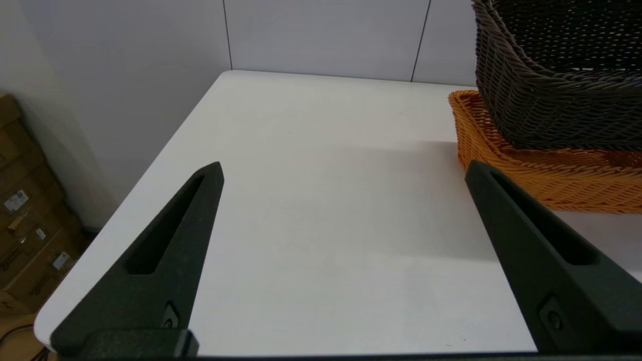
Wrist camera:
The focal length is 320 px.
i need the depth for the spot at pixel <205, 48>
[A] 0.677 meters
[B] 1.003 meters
[A] 0.677 meters

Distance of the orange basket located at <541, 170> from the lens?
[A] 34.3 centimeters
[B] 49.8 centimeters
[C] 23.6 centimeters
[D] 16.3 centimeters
[A] 34.3 centimeters

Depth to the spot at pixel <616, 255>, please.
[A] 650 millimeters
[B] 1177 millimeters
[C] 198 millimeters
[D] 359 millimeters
[D] 359 millimeters

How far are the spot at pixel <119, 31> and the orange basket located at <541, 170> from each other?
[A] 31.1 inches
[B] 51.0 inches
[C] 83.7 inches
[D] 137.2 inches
[A] 31.1 inches

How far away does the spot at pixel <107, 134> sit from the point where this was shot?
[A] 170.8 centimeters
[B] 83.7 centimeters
[B] 83.7 centimeters

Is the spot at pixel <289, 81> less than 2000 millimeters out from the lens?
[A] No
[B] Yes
[B] Yes

